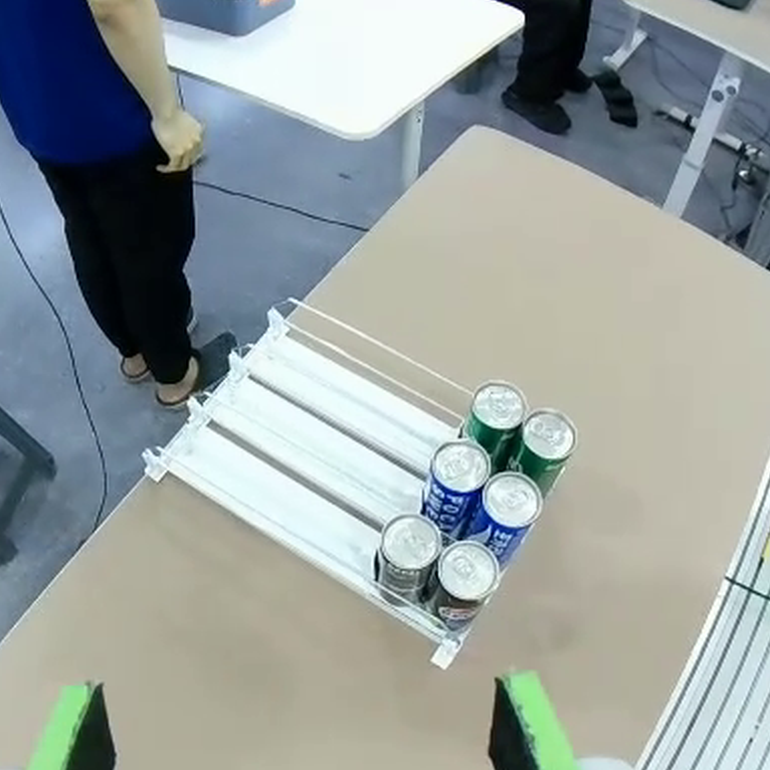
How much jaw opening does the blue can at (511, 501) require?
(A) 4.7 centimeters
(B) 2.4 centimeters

(A) 4.7 centimeters

